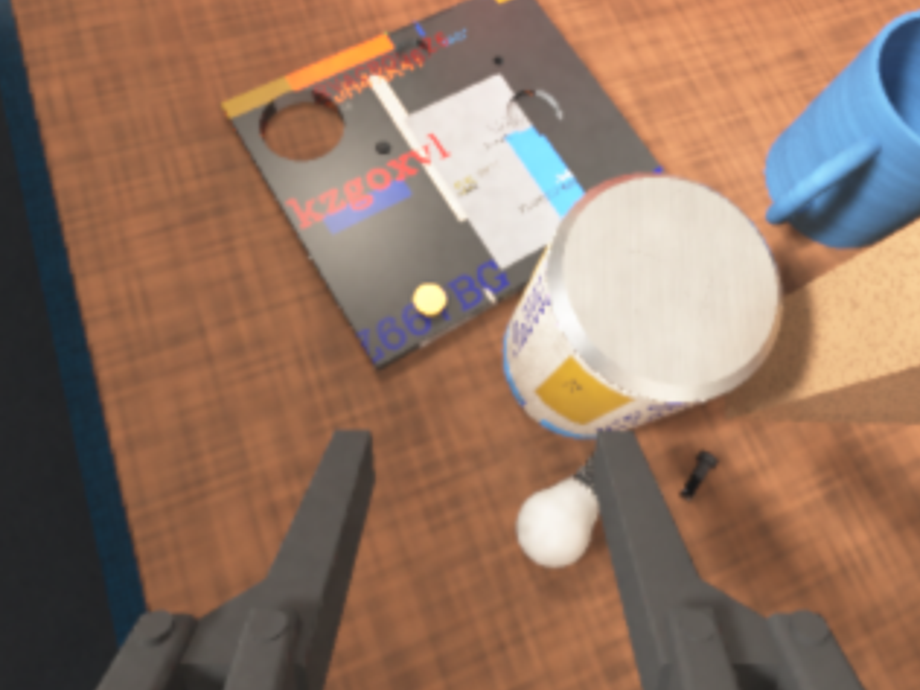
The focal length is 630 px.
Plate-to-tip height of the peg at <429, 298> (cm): 0.6 cm
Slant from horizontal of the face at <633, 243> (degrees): 0°
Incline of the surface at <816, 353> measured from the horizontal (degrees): 90°
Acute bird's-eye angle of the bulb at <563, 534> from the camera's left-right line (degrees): 44°
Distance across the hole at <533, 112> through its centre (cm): 2.8 cm
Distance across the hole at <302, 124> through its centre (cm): 4.0 cm
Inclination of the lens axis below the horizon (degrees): 75°
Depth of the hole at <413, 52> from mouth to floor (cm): 0.5 cm
